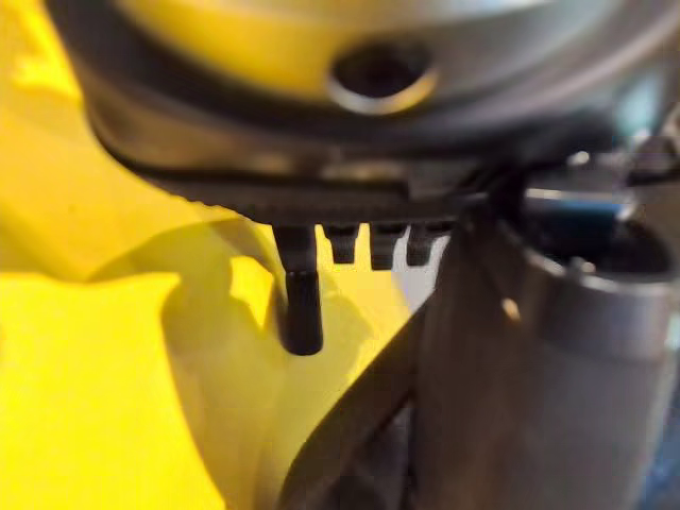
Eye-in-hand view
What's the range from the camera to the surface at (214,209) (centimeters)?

13.7

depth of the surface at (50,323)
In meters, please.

0.085

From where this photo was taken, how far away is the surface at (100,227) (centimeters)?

10.2

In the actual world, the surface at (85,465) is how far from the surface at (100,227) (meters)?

0.069

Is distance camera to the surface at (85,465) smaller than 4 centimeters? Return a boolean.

False

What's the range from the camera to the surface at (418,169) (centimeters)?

5.5

